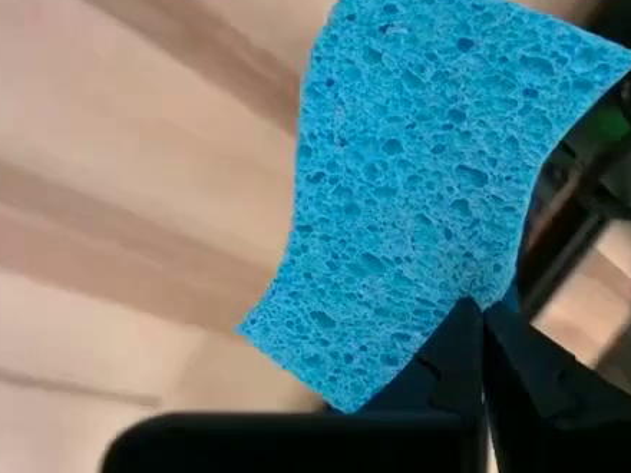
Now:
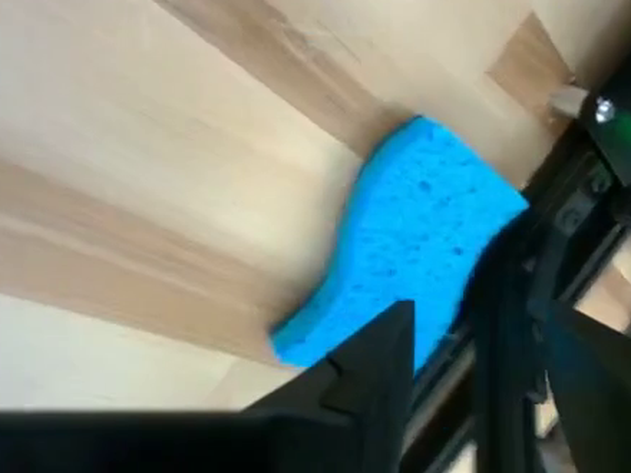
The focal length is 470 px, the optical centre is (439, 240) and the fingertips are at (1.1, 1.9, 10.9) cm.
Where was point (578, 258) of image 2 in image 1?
[549, 251]
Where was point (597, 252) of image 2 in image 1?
[570, 245]
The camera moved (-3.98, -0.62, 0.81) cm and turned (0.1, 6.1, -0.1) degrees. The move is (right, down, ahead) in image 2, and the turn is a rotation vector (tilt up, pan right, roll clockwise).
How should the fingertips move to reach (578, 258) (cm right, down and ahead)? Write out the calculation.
Same point in image 1: (549, 251)
Lens distortion: small
With the camera's turn undone = (549, 251) rotated by (-0.1, -6.1, 0.1) degrees = (497, 252)
Shift in x = 497 - 578 = -81 px
Pixels from centre = 497 - 439 = 58 px
Depth = (focal length × move right - pixels from centre × move ahead) / shift = (470 × (-3.98) - 58 × 0.81) / (-81) = (-1870.6 - 46.98) / (-81) = -1917.58 / (-81) = 23.7 cm
Right of the camera = (x - centre x) × depth / focal length = (578 - 439) × 23.7 / 470 = 7.0 cm
Down from the camera = (y - centre y) × depth / focal length = (258 - 240) × 23.7 / 470 = 0.9 cm
Offset = (right, down, depth) - fingertips = (7.0, 0.9, 23.7) - (1.1, 1.9, 10.9) = (5.9, -1.0, 12.8) cm
Between the fingers? no
